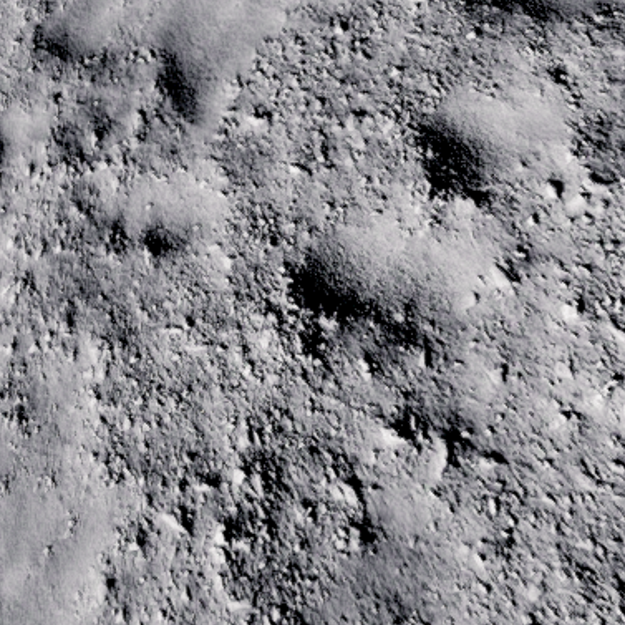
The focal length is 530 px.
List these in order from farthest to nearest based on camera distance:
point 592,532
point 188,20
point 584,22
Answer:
point 188,20 > point 584,22 > point 592,532

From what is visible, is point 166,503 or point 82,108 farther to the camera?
point 82,108

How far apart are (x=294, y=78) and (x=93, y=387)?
8.03 ft

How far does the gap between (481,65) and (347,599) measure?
295 cm

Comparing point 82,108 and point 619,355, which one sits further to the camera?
point 82,108

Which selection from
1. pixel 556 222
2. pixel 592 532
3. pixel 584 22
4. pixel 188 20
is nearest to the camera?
pixel 592 532

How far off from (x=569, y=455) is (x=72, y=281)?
134 inches

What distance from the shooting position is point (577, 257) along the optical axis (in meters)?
2.46

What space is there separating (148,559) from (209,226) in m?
1.97

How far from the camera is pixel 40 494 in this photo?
11.5 ft

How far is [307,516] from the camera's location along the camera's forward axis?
273 centimetres

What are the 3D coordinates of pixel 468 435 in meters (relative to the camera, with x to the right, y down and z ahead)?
(0.74, 0.57, 2.48)

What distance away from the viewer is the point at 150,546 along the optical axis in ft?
10.0

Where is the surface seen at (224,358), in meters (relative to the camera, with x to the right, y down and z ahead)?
(-0.50, 0.26, 3.21)

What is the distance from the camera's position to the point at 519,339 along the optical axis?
97.9 inches

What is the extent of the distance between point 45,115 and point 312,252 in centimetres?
311

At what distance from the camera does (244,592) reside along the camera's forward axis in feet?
9.00

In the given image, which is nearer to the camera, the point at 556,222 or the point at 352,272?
the point at 556,222

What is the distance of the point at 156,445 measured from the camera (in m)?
3.25

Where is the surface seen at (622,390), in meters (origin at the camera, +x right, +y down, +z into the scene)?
(1.37, 0.34, 2.24)

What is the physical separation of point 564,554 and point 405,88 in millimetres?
2652

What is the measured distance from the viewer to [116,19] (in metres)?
4.74

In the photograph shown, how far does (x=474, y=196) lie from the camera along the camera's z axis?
110 inches
